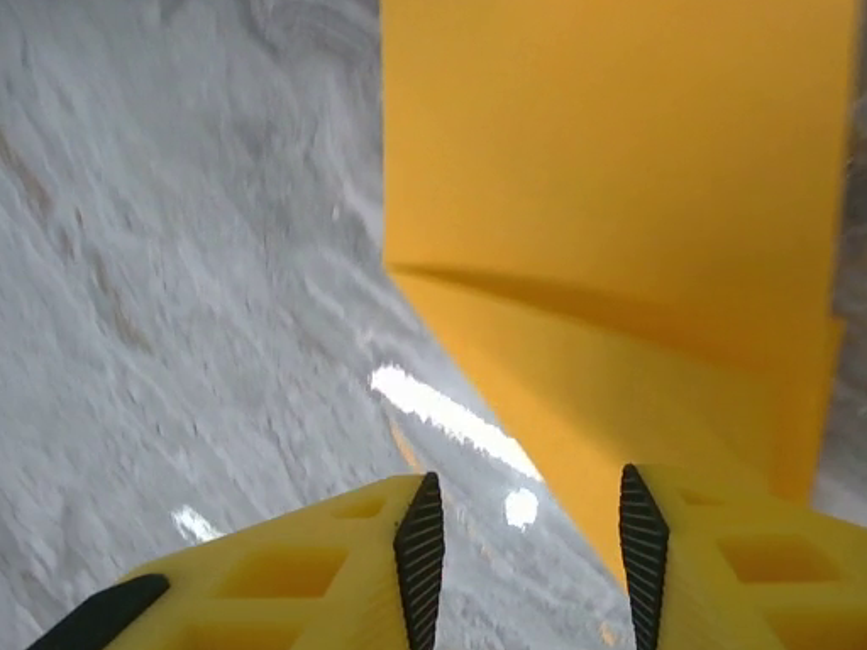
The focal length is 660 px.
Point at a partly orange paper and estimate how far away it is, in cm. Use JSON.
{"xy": [620, 21], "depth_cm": 12.7}
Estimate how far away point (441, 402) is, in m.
0.149
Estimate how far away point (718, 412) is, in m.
0.125
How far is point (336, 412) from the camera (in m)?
0.160
